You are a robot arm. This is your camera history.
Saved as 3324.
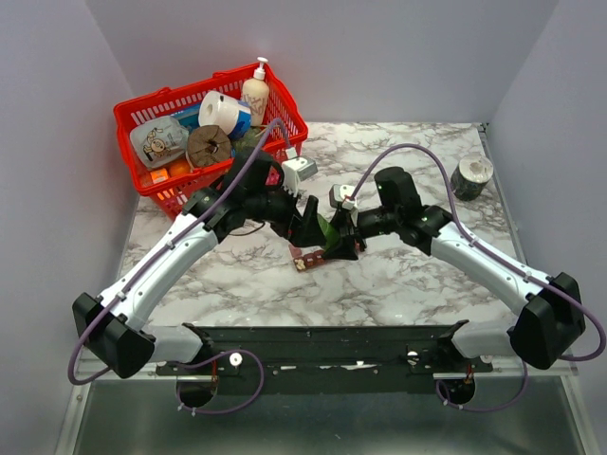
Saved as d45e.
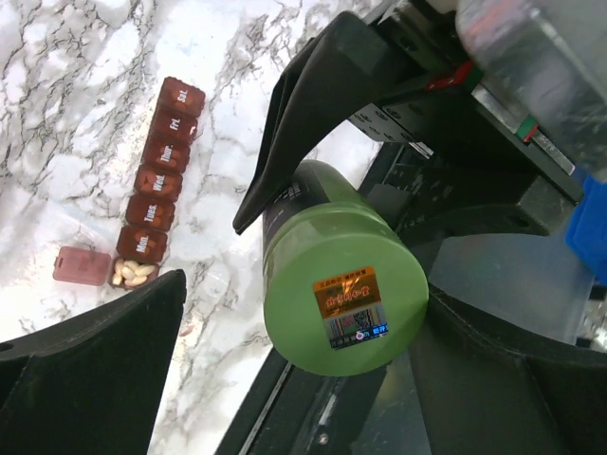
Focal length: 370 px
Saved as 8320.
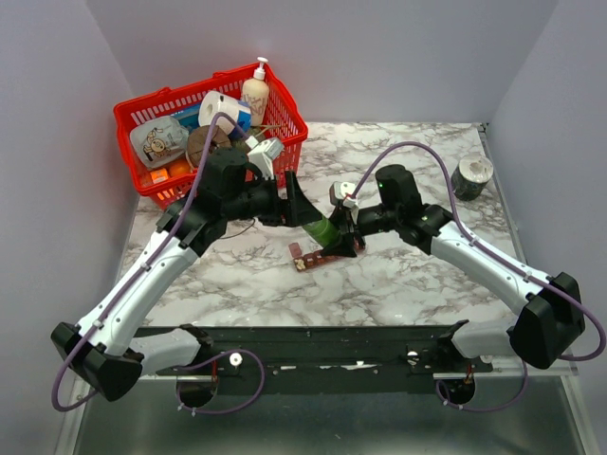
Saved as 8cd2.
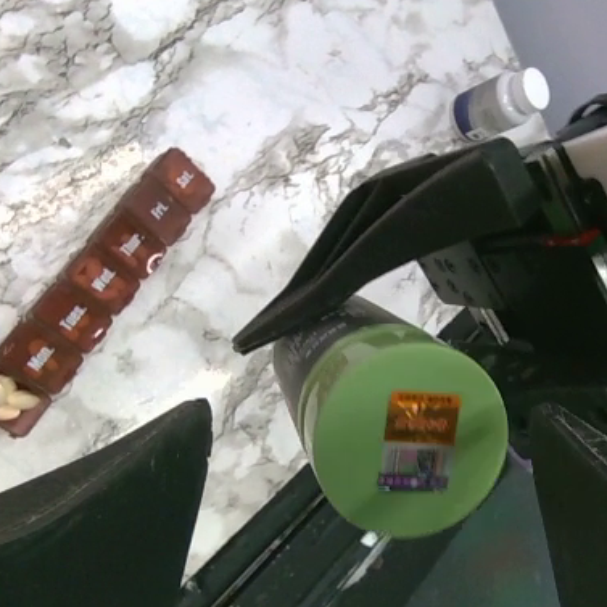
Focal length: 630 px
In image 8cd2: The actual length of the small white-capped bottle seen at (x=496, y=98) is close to 93 millimetres.
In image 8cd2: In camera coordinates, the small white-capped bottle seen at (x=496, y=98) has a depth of 578 millimetres.
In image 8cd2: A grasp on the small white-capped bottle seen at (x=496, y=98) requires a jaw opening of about 50 millimetres.
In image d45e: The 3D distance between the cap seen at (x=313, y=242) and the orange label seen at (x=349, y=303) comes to 22 millimetres.
